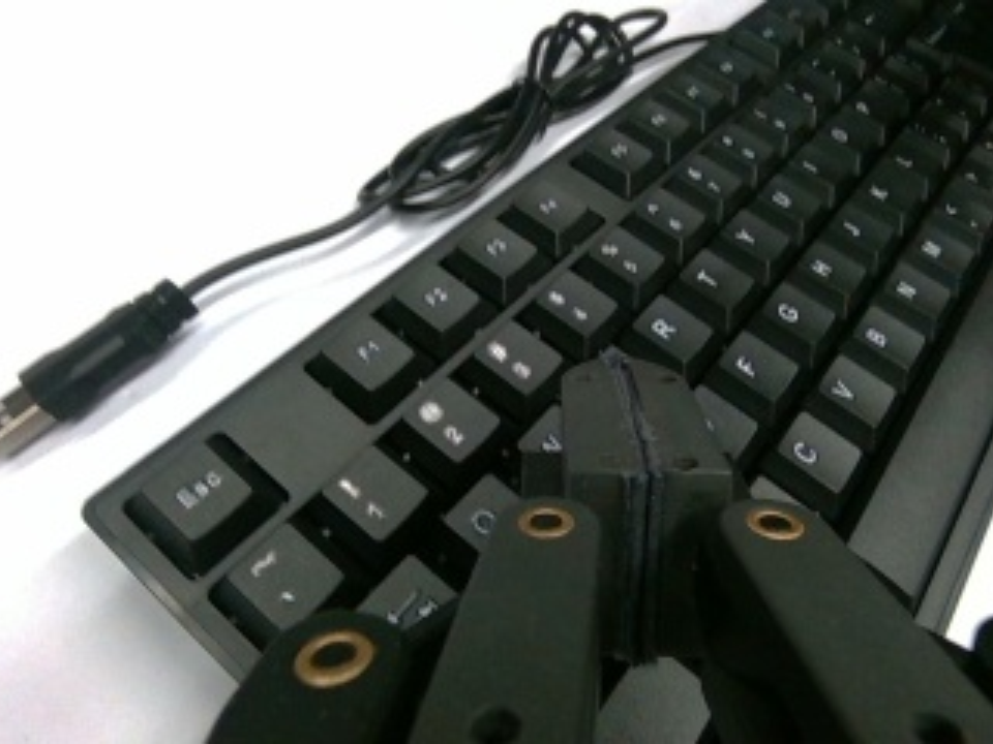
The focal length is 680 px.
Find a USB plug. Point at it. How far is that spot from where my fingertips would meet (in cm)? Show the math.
Where the fingertips would meet: at (616, 416), depth: about 11.4 cm
USB plug: at (66, 379), depth: about 13.3 cm
Forward = object depth - fingertip depth = 13.3 - 11.4 = 1.9 cm
Right of the fingertips: about -10.7 cm
Down from the fingertips: about -0.6 cm
Distance = sqrt(forward^2 + right^2 + down^2) = sqrt(1.9^2 + (-10.7)^2 + (-0.6)^2) = 10.9 cm
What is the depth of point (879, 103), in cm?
20.4
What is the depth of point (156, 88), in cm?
20.1
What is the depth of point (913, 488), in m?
0.131
